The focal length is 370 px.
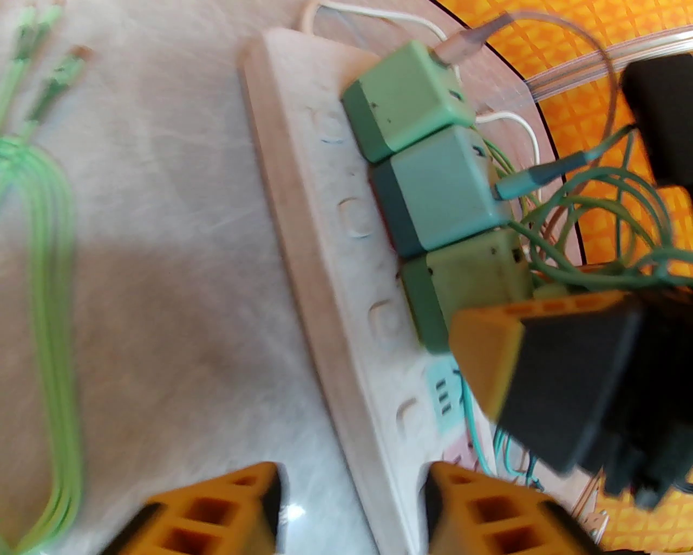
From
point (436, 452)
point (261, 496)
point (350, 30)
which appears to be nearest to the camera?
point (261, 496)

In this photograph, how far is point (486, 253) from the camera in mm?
122

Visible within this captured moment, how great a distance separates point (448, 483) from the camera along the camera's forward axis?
73mm

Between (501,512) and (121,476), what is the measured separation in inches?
4.70

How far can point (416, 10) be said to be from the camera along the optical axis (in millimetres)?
296

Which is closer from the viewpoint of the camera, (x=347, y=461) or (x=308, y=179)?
(x=308, y=179)

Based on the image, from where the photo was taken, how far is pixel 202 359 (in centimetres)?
12.5

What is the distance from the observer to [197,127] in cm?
13.6

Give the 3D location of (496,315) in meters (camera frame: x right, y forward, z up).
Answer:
(0.049, 0.109, -0.008)

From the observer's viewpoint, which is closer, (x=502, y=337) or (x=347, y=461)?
(x=502, y=337)

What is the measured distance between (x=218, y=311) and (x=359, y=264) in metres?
0.06

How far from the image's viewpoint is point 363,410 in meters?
0.13

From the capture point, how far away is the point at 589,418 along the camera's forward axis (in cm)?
7.9

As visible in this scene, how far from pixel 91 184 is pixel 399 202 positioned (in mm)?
122

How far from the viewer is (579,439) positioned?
82 mm

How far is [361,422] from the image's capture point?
13.7 cm

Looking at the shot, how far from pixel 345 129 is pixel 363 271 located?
6.3 centimetres

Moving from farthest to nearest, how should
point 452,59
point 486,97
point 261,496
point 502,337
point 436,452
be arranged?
point 486,97
point 436,452
point 452,59
point 502,337
point 261,496

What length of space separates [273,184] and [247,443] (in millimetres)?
104

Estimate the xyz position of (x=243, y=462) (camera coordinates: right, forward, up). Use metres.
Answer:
(-0.039, 0.126, -0.067)

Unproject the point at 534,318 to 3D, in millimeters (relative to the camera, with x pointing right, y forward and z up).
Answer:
(53, 91, -8)

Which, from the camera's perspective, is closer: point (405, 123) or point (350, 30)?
point (405, 123)

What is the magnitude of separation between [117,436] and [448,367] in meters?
0.14
